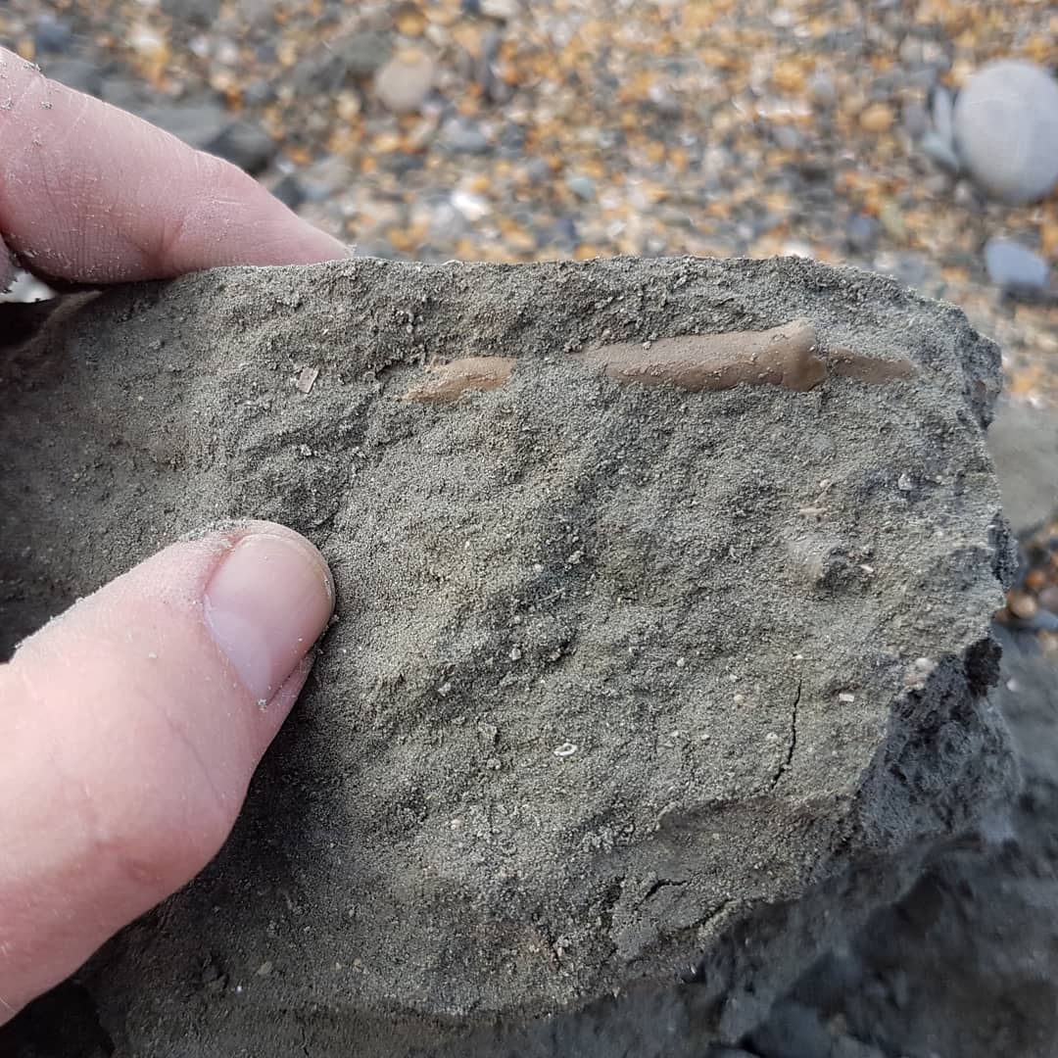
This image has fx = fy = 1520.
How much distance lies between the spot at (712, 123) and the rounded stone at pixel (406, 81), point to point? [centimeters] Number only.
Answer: 9.3
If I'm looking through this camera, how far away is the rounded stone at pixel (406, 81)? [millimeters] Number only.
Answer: 458
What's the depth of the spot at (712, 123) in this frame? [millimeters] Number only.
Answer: 459
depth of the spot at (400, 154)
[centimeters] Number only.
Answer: 45.4
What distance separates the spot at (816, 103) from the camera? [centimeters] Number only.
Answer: 46.1
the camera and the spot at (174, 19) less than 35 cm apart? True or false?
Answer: false
